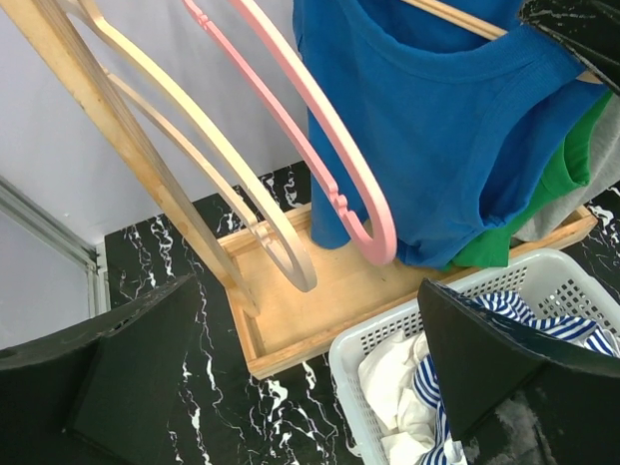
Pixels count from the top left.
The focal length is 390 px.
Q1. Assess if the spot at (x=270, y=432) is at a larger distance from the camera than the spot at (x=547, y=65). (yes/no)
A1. yes

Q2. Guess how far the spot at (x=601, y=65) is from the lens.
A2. 204 mm

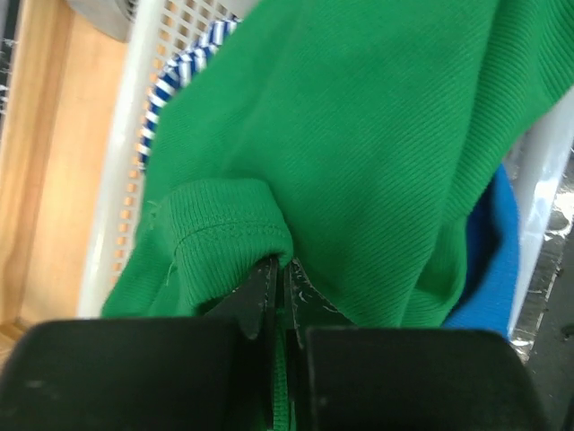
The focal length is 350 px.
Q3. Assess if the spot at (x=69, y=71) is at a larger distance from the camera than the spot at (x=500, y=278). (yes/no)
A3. yes

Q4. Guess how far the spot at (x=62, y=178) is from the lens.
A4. 424 mm

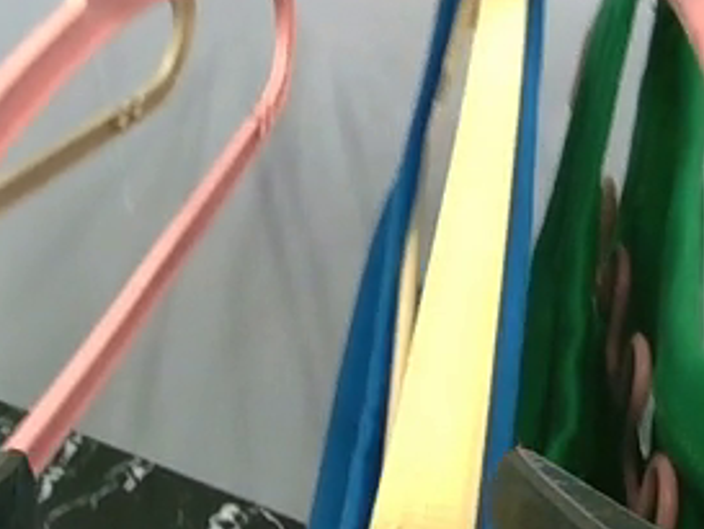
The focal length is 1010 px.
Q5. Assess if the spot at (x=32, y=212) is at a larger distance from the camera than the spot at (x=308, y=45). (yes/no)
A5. yes

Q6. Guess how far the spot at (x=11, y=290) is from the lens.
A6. 786 mm

